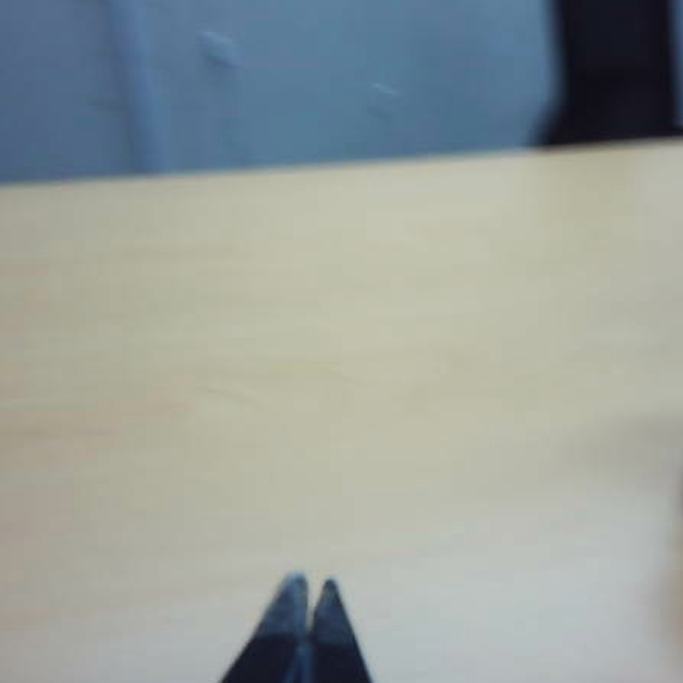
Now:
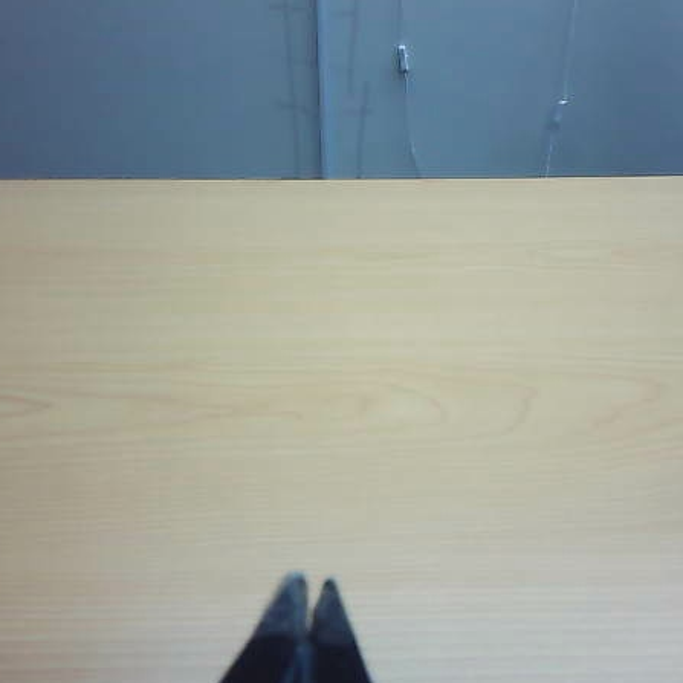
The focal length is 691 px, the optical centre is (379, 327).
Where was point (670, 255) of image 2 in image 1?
[466, 230]
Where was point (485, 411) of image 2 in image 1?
[287, 398]
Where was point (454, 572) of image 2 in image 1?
[249, 559]
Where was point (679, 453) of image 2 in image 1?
[466, 413]
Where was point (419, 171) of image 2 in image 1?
[252, 164]
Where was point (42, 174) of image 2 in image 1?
out of view
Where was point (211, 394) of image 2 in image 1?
out of view
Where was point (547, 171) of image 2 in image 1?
[378, 157]
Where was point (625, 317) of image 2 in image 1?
[424, 291]
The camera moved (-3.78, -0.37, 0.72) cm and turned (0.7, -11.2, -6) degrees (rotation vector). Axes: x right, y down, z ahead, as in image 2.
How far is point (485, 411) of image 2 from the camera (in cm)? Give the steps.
Match in image 1: (287, 398)
Lens distortion: small
Without the rotation = (287, 398) rotated by (-0.7, 11.2, 6) degrees = (415, 403)
Disparity in x = 415 − 485 = -70 px
Pixels from centre = 415 − 379 = 36 px
Depth = (focal length × move right − pixels from centre × move ahead) / disparity = (691 × (-3.78) − 36 × 0.72) / (-70) = (-2611.98 − 25.92) / (-70) = -2637.9 / (-70) = 37.7 cm
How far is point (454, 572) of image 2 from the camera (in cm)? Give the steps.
Match in image 1: (249, 559)
Lens distortion: small
Without the rotation = (249, 559) rotated by (-0.7, 11.2, 6) degrees = (362, 556)
Disparity in x = 362 − 454 = -92 px
Pixels from centre = 362 − 379 = -17 px
Depth = (focal length × move right − pixels from centre × move ahead) / disparity = (691 × (-3.78) − (-17) × 0.72) / (-92) = (-2611.98 − (-12.24)) / (-92) = -2599.74 / (-92) = 28.3 cm
